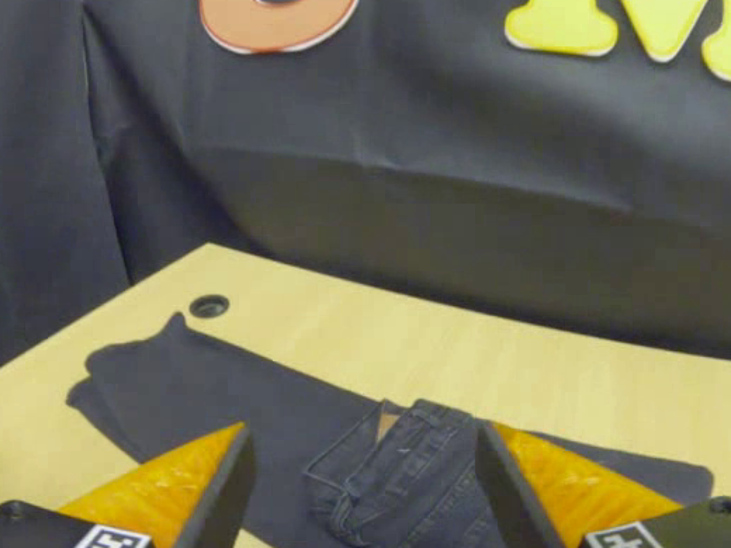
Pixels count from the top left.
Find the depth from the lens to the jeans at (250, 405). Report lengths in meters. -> 0.395 meters
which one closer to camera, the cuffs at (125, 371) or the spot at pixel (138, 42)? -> the cuffs at (125, 371)
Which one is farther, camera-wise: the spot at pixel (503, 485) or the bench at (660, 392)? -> the bench at (660, 392)
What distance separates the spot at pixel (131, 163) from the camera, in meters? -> 0.727 meters
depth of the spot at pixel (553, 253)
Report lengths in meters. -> 0.497 meters
